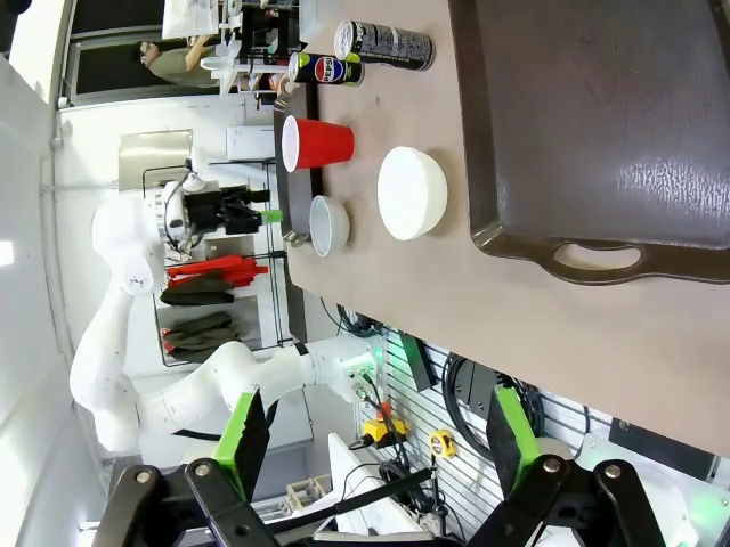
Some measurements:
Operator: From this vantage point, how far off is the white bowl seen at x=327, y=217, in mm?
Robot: 759 millimeters
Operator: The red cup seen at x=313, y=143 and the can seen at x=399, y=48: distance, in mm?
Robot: 249 millimeters
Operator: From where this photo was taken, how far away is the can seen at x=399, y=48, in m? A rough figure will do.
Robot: 0.43 meters
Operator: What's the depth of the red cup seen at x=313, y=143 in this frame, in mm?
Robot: 643 millimeters
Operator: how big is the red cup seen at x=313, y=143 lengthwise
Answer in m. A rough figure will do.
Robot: 0.13 meters
